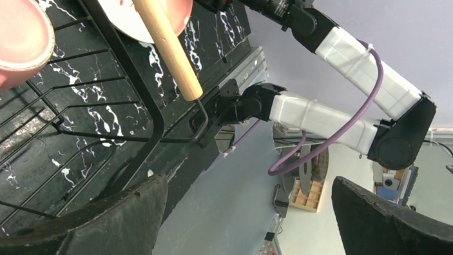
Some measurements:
Question: State whether the round plate at (125, 15) appears to the right or left of the fingertips in the image.
(A) left
(B) right
Answer: (A)

Question: For the round plate at (125, 15) to reach the pink mug at (19, 33), which depth direction relative to the camera is needed: farther or closer?
(A) farther
(B) closer
Answer: (B)

Question: The pink mug at (19, 33): move left or right to align with the gripper?
(A) right
(B) left
Answer: (A)

